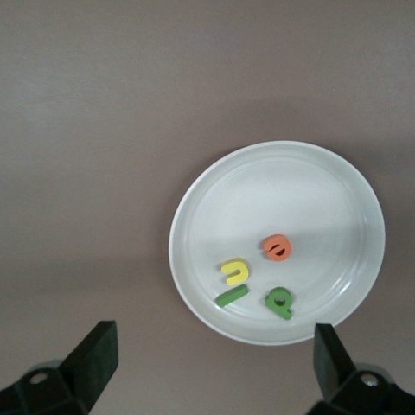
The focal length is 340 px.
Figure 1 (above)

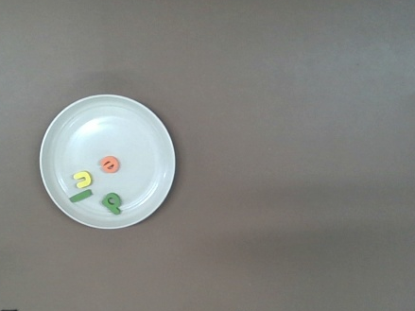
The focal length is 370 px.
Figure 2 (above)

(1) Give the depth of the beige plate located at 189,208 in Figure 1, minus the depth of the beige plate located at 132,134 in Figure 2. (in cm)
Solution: -25.1 cm
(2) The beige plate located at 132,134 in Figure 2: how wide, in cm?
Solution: approx. 20.0 cm
